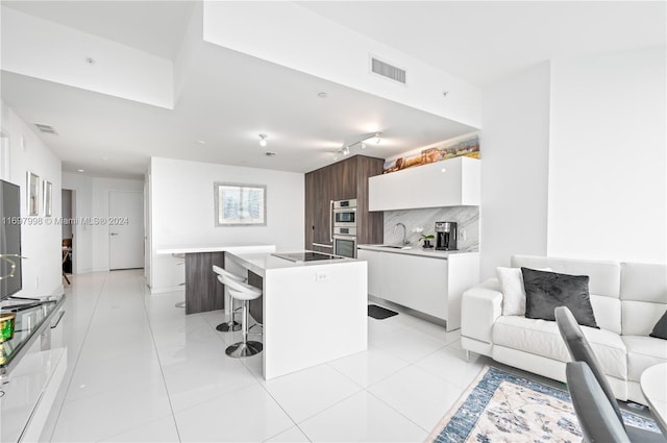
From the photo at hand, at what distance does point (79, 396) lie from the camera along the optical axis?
2.09 metres

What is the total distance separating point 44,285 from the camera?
4211mm

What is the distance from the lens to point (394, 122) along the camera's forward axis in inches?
133

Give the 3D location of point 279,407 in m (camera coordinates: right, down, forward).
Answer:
(-0.37, 1.29, 2.00)

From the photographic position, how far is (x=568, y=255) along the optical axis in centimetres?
299

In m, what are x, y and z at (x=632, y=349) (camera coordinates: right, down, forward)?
(2.04, 0.88, 1.97)

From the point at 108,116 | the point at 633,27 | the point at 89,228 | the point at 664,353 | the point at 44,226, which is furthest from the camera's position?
the point at 89,228

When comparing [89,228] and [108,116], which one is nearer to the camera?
[108,116]

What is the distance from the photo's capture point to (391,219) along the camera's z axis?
5047 millimetres

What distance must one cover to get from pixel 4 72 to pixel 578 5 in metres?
4.50

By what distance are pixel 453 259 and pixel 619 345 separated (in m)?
1.61

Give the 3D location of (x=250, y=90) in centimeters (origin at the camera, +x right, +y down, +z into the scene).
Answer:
(-74, -118, 259)

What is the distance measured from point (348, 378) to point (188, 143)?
3.89m

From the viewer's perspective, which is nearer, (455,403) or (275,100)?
(455,403)

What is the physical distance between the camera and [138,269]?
7.91 m

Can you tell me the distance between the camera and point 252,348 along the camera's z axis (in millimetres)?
2885

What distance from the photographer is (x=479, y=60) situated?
9.81 ft

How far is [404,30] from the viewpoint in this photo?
2490mm

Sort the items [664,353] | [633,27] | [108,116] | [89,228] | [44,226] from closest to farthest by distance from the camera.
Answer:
[664,353] < [633,27] < [108,116] < [44,226] < [89,228]

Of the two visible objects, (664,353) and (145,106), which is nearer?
(664,353)

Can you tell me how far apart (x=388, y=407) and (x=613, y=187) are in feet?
9.61

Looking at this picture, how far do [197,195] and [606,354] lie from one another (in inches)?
235

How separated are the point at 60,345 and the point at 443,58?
4.76 m
